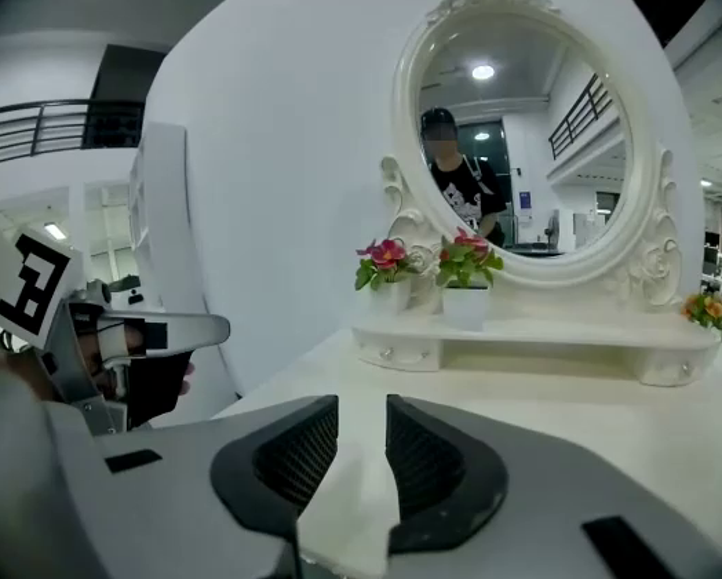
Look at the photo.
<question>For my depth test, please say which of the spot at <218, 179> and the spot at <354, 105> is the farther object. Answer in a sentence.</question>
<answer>When the spot at <218, 179> and the spot at <354, 105> are compared by camera distance, the farther is the spot at <218, 179>.</answer>
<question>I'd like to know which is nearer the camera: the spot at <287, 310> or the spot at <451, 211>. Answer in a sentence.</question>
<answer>In the comparison between the spot at <287, 310> and the spot at <451, 211>, the closer to the camera is the spot at <451, 211>.</answer>
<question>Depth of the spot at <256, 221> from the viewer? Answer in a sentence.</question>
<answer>Seen from the camera, the spot at <256, 221> lies at a depth of 66.5 centimeters.</answer>
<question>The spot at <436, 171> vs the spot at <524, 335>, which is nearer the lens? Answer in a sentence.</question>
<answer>Weighing the spot at <436, 171> against the spot at <524, 335> for camera distance, the nearer is the spot at <524, 335>.</answer>
